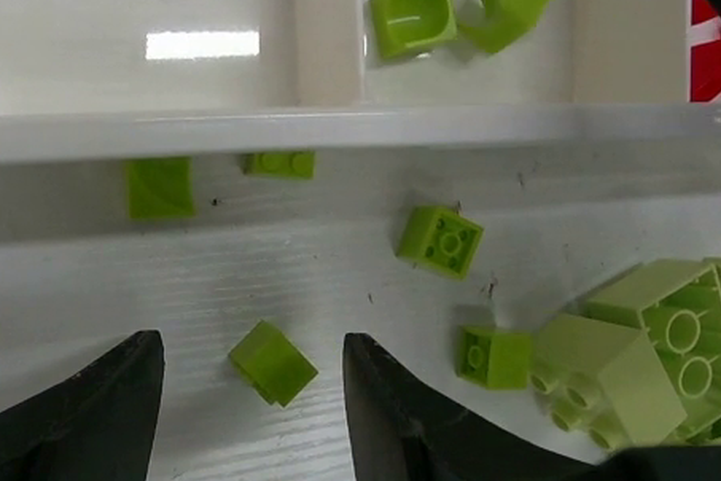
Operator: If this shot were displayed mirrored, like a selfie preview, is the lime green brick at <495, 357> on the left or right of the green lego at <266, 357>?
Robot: left
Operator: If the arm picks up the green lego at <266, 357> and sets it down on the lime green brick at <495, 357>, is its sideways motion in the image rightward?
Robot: yes
